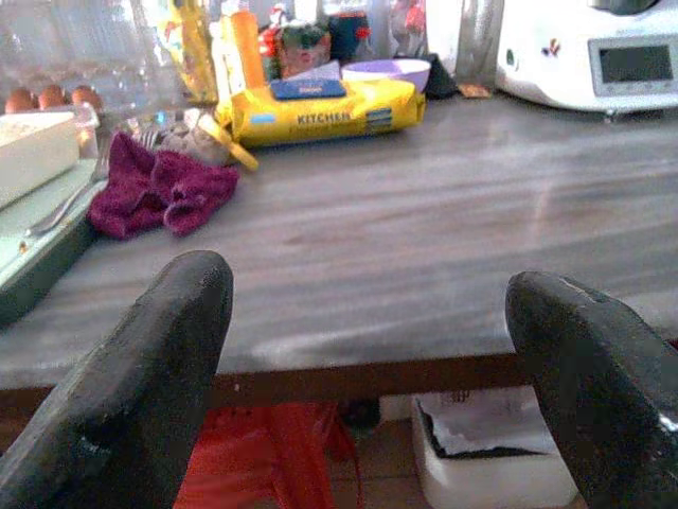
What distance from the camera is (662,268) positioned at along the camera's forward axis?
271 mm

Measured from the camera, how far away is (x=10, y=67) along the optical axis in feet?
2.40

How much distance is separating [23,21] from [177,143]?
1.634 ft

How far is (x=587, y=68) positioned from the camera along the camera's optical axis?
54.6 cm

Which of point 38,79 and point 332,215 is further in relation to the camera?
point 38,79

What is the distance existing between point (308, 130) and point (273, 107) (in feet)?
0.15

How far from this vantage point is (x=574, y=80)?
54.6cm

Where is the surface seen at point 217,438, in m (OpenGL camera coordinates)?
(-0.140, -0.208, -0.482)

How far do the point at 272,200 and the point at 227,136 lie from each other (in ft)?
0.29

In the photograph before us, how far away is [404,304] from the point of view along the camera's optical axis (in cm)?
25.7

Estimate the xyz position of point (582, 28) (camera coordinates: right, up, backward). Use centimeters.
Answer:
(31.0, 29.1, -55.2)

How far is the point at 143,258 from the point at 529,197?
12.45 inches

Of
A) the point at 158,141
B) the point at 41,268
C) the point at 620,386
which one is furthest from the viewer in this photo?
the point at 158,141

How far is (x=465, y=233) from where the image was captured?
0.32 meters

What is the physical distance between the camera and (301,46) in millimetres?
647

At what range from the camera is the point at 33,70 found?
0.73 metres

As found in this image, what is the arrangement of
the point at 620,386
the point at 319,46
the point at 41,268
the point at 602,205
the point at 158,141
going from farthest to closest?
the point at 319,46 → the point at 158,141 → the point at 602,205 → the point at 41,268 → the point at 620,386

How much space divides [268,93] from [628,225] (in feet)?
1.30

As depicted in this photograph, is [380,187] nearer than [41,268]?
No

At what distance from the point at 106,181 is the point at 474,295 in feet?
1.12

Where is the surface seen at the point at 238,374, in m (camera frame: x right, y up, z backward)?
(-0.058, -0.068, -0.241)

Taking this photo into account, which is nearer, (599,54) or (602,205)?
(602,205)

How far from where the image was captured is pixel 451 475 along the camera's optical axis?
0.72m
